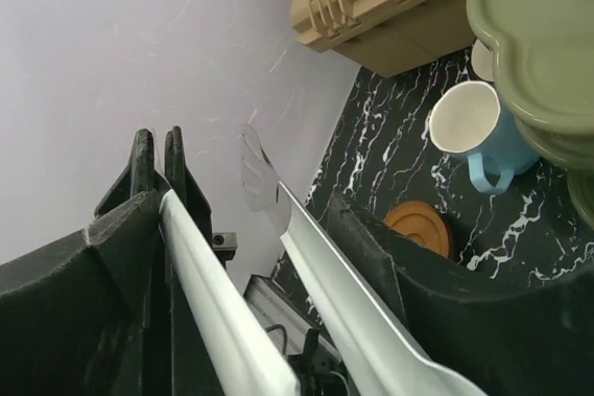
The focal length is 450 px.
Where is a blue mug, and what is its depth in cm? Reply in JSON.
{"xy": [473, 130], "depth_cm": 46.0}
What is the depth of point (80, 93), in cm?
67.9
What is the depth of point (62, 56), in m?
0.66
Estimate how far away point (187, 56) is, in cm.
74.2
